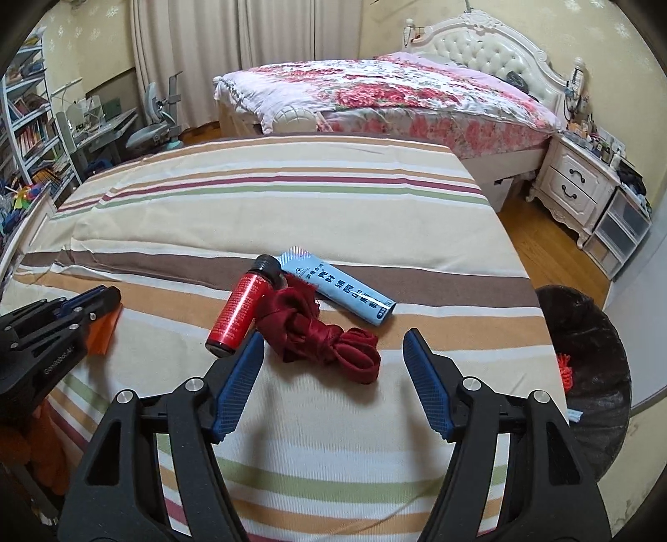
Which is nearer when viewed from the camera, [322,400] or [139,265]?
[322,400]

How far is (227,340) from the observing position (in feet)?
0.41

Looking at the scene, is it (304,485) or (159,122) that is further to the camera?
(159,122)

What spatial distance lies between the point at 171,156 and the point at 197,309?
342 mm

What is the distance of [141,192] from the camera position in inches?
10.70

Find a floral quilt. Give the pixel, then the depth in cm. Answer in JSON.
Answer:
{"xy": [396, 91], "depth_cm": 59.2}

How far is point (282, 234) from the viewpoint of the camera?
0.20 m

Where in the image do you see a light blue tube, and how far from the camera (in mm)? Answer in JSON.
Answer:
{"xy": [342, 289], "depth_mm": 157}

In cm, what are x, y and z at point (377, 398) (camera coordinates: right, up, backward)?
(2.3, -6.9, -12.2)

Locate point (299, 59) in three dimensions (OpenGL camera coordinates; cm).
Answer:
(-38.2, 228.3, -209.3)

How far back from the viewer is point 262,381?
0.13 m

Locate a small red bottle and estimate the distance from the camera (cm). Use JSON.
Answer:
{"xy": [237, 308], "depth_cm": 13.6}

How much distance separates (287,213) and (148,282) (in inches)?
5.40

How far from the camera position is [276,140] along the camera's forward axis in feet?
1.11

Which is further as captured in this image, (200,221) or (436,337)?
(200,221)

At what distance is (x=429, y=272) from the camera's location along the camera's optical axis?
0.578 feet

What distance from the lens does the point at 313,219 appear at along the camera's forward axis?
217 mm

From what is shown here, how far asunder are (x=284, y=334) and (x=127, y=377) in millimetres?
123

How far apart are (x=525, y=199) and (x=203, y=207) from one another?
1907 millimetres

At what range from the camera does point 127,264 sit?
0.610 ft

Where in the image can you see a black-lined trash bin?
[596,375]
